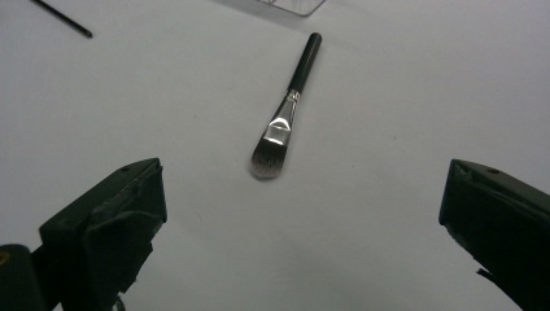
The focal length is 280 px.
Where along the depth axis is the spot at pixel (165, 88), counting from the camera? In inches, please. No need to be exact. 9 inches
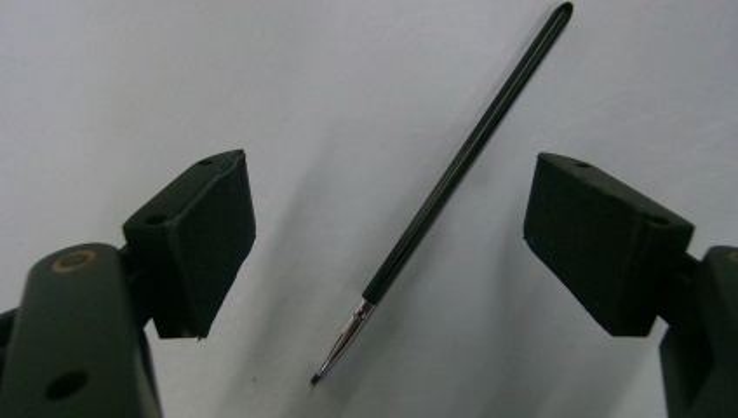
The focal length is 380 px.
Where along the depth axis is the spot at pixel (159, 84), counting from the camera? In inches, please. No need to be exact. 5 inches
